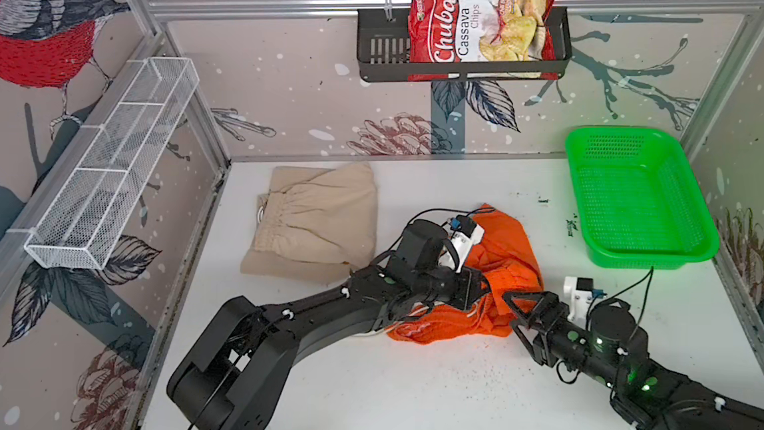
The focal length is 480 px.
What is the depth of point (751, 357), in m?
0.904
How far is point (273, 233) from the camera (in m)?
1.041
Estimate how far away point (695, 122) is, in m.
1.175
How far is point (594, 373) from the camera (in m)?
0.687
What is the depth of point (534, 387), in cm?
86.9
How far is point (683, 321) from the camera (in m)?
0.949
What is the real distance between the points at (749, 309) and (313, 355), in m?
0.929
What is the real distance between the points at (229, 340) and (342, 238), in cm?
56.0
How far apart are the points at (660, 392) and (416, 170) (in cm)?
81.4
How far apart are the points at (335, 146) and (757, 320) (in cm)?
103.4
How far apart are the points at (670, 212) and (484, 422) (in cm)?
62.8
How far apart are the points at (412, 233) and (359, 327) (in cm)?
15.5
